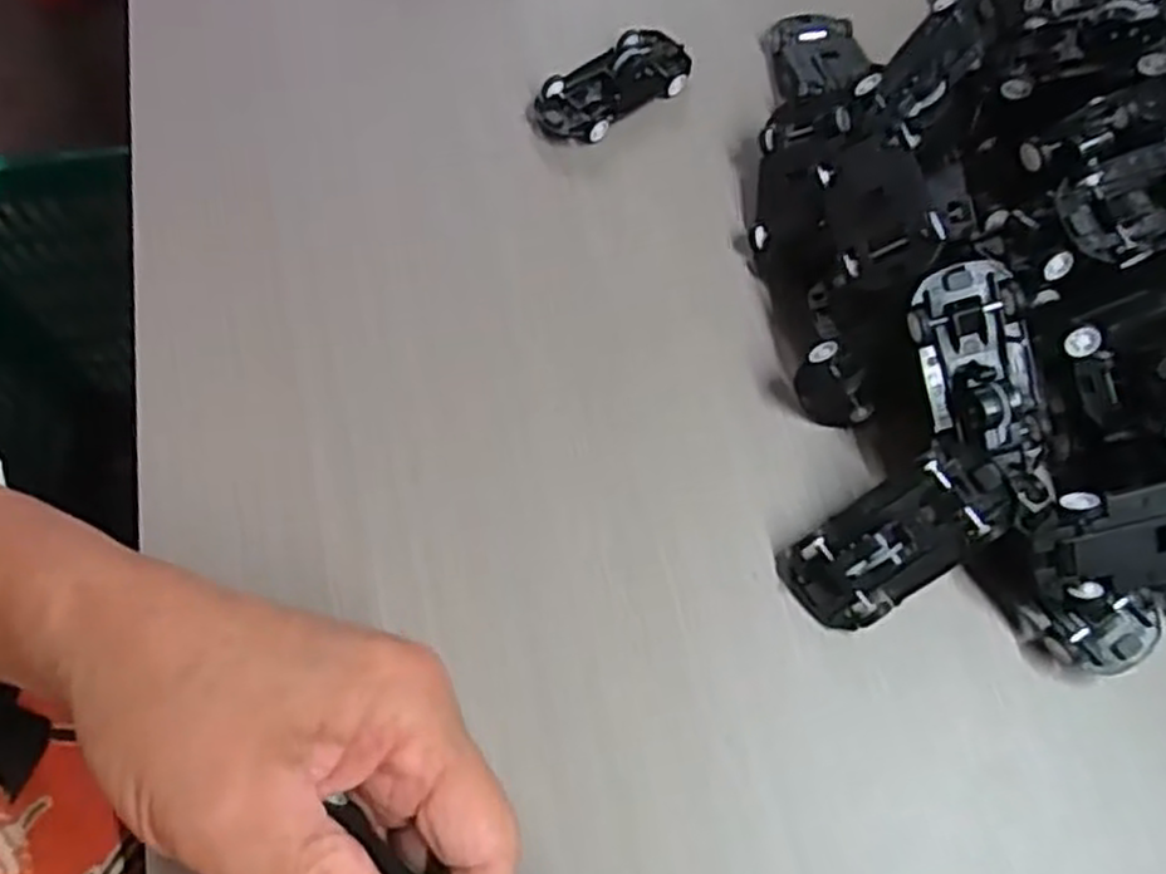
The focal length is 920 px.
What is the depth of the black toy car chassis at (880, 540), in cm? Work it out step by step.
Edges: (799, 605), (998, 470)
True size ≈ 6.8 cm
Size in the image = √((998 - 799)² + (605 - 470)²) = 240 px
Depth = focal length × true size / size in the image = 920 × 6.8 / 240 = 26.1 cm
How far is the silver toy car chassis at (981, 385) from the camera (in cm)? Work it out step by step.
Edges: (968, 259), (1029, 514)
True size ≈ 7.6 cm
Size in the image = √((1029 - 968)² + (514 - 259)²) = 262 px
Depth = focal length × true size / size in the image = 920 × 7.6 / 262 = 26.7 cm
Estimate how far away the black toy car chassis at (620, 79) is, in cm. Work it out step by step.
Edges: (536, 130), (682, 44)
True size ≈ 6.5 cm
Size in the image = √((682 - 536)² + (130 - 44)²) = 169 px
Depth = focal length × true size / size in the image = 920 × 6.5 / 169 = 35.4 cm
